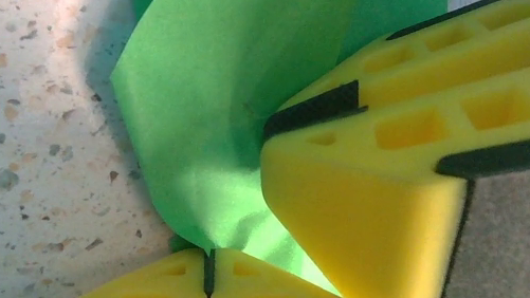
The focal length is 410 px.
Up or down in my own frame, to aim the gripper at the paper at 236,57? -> up
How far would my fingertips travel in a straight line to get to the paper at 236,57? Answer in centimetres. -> 4.8 centimeters
